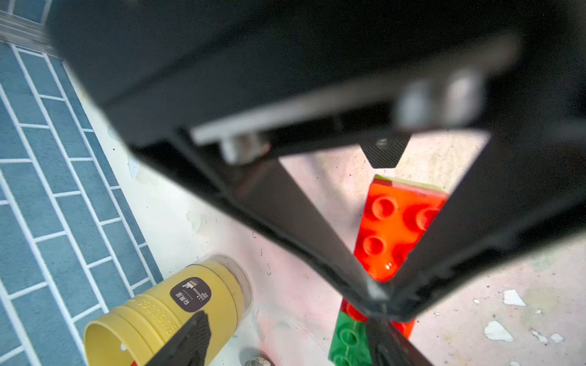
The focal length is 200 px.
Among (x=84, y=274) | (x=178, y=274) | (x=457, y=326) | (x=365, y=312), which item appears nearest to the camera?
(x=365, y=312)

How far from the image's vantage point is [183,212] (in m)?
0.350

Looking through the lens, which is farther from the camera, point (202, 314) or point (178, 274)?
point (178, 274)

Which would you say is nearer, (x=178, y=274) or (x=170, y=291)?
(x=170, y=291)

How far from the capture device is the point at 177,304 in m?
0.208

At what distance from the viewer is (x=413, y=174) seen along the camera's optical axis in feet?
0.635

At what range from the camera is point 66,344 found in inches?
11.37

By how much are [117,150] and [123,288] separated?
240 mm

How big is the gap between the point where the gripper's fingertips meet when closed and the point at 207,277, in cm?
18.3

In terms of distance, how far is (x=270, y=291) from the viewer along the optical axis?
0.983ft

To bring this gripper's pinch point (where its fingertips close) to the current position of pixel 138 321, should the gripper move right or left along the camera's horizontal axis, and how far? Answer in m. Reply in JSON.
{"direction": "left", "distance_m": 0.131}

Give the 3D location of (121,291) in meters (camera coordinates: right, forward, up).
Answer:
(-0.292, 0.360, -0.156)

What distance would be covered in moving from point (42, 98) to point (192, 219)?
0.356 meters

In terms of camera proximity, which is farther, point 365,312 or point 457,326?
point 457,326

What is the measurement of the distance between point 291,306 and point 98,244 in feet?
1.154

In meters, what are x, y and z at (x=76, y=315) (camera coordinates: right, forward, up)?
(-0.316, 0.307, -0.168)

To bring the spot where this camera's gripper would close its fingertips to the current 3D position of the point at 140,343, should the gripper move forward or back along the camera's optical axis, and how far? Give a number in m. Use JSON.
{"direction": "forward", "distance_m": 0.073}

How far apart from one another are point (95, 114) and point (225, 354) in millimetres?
499

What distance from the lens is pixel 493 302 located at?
190 millimetres

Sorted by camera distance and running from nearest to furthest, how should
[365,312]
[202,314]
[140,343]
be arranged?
1. [365,312]
2. [202,314]
3. [140,343]

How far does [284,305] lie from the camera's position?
11.57 inches

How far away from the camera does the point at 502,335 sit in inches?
7.56

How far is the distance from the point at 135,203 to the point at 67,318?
7.40 inches

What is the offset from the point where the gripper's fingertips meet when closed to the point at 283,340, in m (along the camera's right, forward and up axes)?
(-0.005, 0.214, -0.153)

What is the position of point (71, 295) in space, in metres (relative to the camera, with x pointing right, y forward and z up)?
(-0.328, 0.311, -0.140)

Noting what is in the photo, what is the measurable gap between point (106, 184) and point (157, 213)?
0.126 meters

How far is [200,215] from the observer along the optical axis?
13.07 inches
